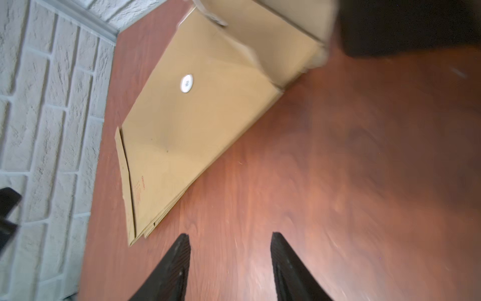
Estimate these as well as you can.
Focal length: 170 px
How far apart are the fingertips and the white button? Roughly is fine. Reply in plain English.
The fingertips are 21 cm from the white button.
